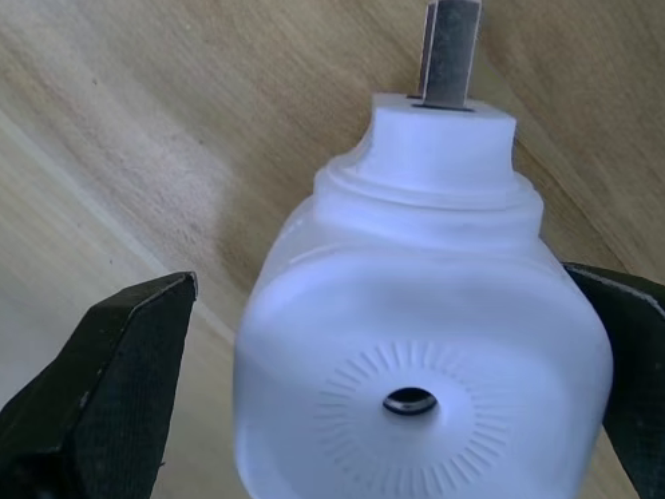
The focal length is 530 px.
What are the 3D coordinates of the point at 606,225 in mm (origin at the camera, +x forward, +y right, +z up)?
(110, 59, 5)

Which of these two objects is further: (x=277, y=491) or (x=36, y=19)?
(x=36, y=19)

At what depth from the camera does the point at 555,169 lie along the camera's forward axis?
10.5 cm

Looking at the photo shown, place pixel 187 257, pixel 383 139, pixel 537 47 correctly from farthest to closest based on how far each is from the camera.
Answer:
1. pixel 187 257
2. pixel 537 47
3. pixel 383 139

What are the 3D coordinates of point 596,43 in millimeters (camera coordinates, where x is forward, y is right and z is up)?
(94, 49, 38)

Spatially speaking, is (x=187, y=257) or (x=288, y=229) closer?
(x=288, y=229)

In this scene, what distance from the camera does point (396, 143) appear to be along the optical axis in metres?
0.073

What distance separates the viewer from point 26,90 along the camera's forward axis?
11.2 cm

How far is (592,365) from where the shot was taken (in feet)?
0.245

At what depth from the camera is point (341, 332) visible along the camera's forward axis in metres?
0.072

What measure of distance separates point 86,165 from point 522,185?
9.4 centimetres

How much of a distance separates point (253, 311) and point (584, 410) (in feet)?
0.166

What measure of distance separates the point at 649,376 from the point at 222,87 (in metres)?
0.090

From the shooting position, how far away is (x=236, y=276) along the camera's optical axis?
12.3 centimetres

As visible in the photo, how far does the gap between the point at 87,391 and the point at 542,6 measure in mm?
95

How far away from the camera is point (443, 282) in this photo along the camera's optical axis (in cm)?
7.1

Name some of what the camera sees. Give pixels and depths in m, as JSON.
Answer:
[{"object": "mosquito repellent heater", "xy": [423, 399], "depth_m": 0.081}]

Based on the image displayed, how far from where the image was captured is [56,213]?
0.126 m
